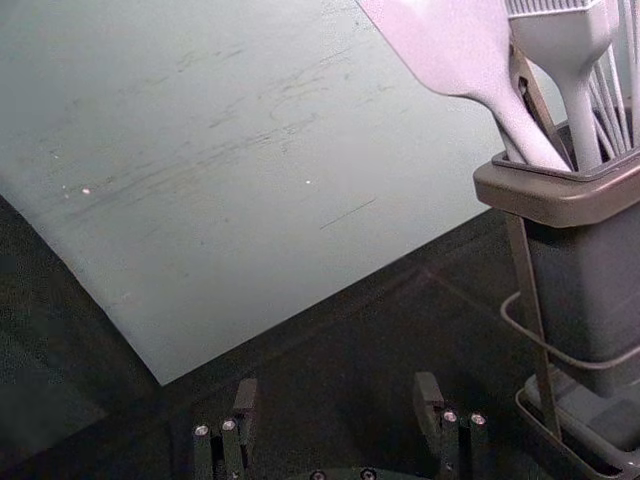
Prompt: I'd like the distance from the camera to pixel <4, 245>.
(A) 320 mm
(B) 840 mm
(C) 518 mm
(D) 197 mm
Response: (C)

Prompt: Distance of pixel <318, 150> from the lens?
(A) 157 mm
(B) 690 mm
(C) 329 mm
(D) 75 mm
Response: (B)

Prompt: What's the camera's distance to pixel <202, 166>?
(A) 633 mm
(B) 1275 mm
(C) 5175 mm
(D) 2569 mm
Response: (A)

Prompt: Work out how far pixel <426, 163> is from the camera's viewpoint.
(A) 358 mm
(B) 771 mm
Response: (B)

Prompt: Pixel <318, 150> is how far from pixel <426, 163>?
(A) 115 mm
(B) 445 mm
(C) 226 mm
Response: (C)

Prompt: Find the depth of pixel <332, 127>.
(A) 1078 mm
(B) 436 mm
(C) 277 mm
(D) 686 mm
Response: (D)

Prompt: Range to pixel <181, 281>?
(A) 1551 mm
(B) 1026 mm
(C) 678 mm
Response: (C)

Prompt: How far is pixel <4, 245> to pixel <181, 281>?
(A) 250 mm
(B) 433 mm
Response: (A)

